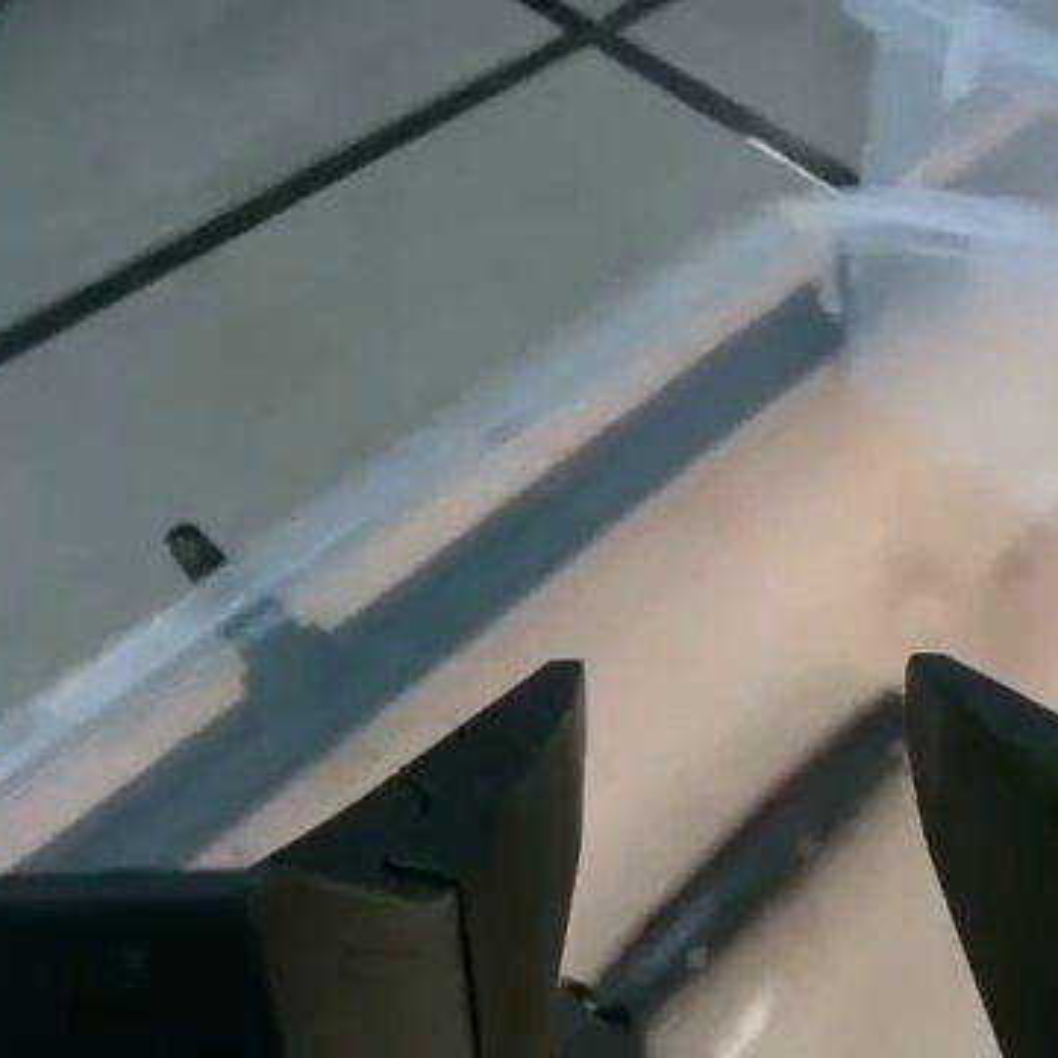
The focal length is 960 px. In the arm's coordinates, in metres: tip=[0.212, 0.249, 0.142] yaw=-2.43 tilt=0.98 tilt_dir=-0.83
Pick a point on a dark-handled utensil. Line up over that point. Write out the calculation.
Dark-handled utensil: pixel (739, 865)
Going straight down, the gripper lands at: (741, 984)
Offset right in the image ≈ 0.001 m
Offset up in the image ≈ 0.028 m
Image right, in the arm's axes = (cos(yaw), sin(yaw)) = (cos(-2.43), sin(-2.43)) = (-0.757, -0.653)
Image up, in the arm's axes = (-sin(yaw), cos(yaw)) = (0.653, -0.757)
Move = offset right × image right + offset up × image up = 0.001 × (-0.757, -0.653) + 0.028 × (0.653, -0.757) = (0.018, -0.022) m
New position = tip + move = (0.212, 0.249) + (0.018, -0.022) = (0.230, 0.227) m
Distance to move = √(0.018² + (-0.022)²) = 0.028 m
Already lined up (within 0.02 m)? 0.028 ≥ 0.02, so no
